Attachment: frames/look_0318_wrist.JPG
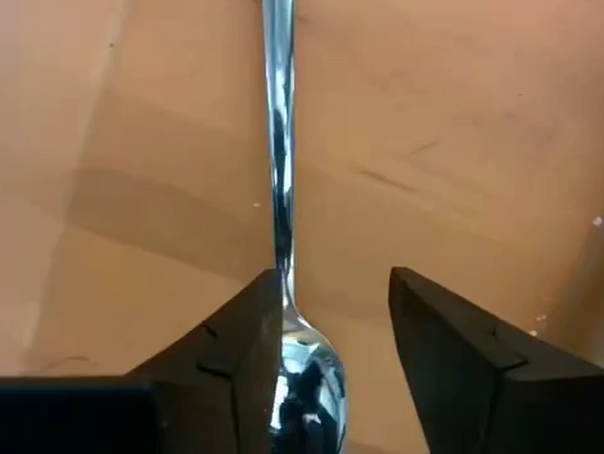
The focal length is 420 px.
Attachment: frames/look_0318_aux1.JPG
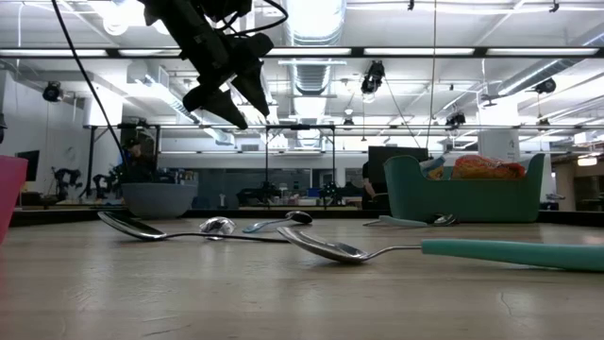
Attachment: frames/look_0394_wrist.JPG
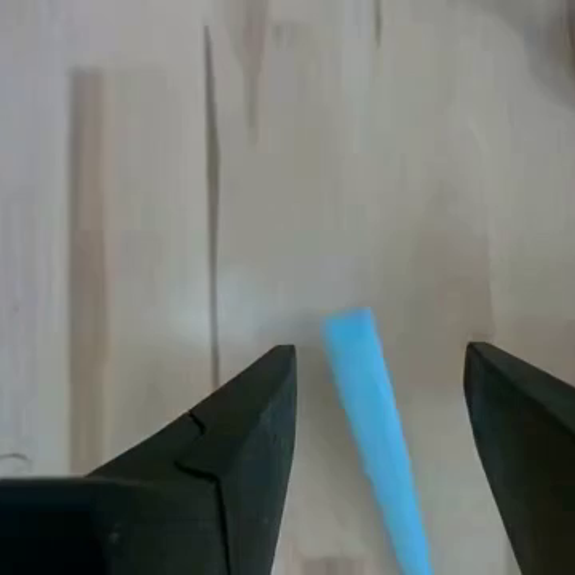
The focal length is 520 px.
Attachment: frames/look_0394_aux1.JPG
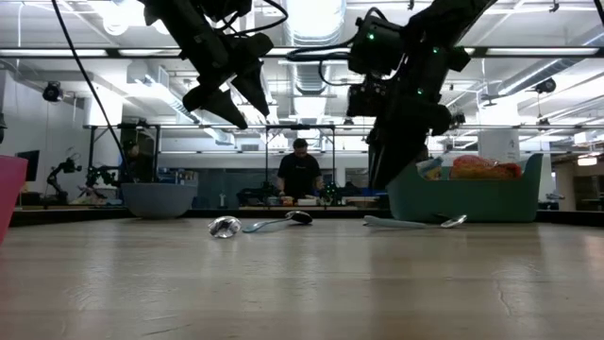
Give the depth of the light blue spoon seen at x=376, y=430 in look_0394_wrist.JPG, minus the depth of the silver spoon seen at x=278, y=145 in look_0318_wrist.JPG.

0.034 m

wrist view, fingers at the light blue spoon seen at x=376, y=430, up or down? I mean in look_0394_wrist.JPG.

Down

